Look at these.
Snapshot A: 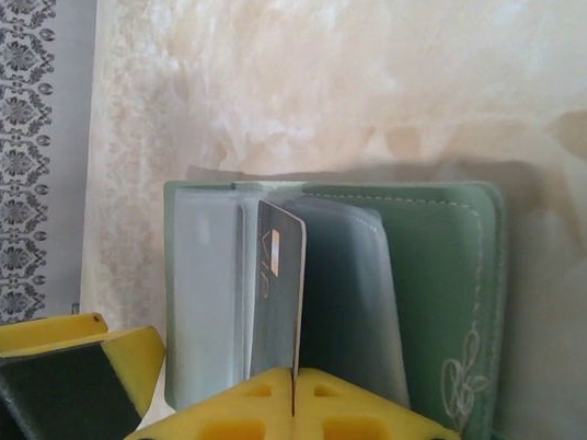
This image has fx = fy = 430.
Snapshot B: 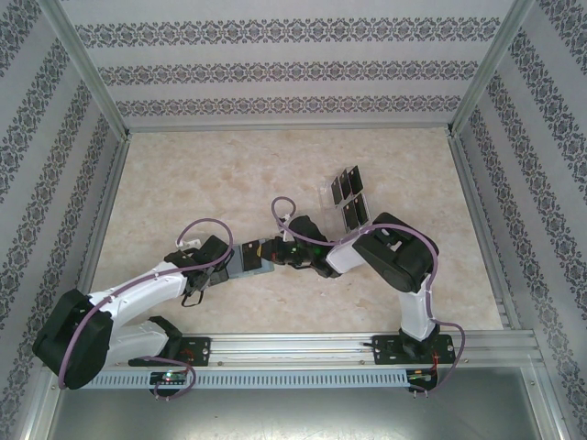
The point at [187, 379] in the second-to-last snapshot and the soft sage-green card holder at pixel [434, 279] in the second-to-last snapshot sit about 0.137 m from each other.
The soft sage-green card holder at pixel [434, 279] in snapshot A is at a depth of 0.084 m.
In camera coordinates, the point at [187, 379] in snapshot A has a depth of 0.185 m.
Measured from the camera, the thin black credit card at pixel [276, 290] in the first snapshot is 0.117 m away.
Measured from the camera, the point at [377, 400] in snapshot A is 0.074 m away.
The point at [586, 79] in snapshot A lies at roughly 0.063 m from the camera.
